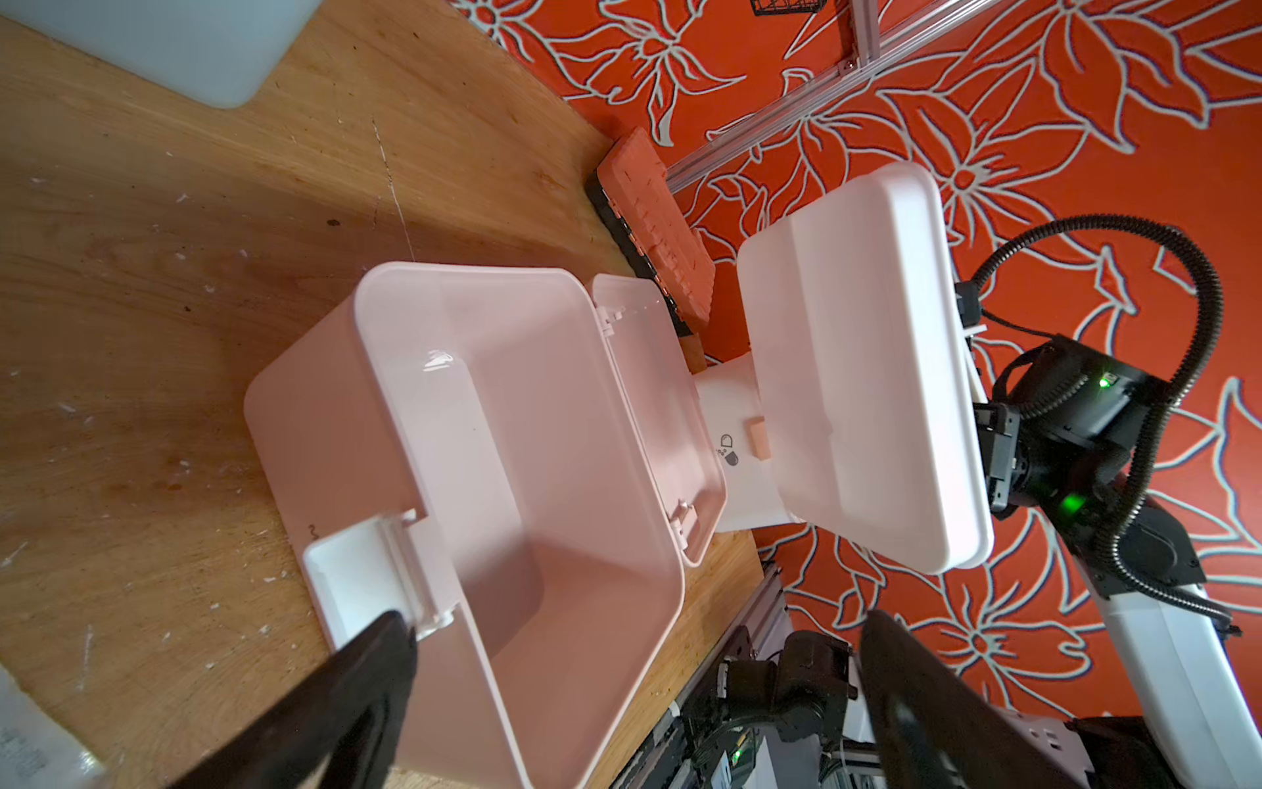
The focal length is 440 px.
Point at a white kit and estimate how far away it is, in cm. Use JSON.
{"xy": [733, 438], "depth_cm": 58.5}
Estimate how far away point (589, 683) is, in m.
0.237
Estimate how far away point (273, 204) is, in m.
0.265
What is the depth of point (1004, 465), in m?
0.301
